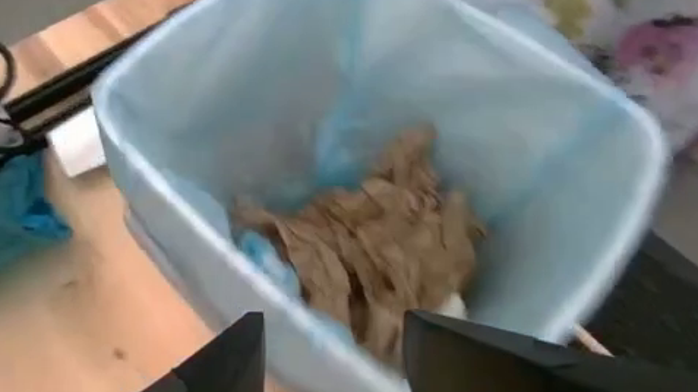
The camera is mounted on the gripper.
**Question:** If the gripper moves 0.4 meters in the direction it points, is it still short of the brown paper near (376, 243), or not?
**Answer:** No.

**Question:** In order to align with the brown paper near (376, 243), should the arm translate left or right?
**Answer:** Right, judging by the image.

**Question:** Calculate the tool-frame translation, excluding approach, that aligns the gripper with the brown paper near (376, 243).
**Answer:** Shift 0.045 meters to the right and 0.049 meters down.

